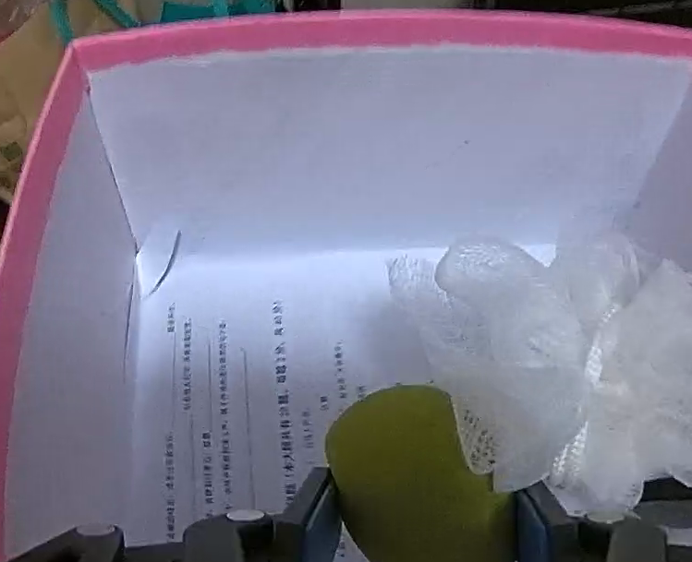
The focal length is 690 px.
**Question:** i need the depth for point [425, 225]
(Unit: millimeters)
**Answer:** About 254 mm.

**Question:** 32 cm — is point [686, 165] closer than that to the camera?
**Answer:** Yes.

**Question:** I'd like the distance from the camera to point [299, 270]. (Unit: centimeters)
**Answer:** About 25.9 cm.

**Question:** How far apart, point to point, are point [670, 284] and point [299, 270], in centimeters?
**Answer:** About 15.2 cm.

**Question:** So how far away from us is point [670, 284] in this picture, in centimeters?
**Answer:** About 13.2 cm.

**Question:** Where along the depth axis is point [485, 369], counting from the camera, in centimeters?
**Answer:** About 12.8 cm.

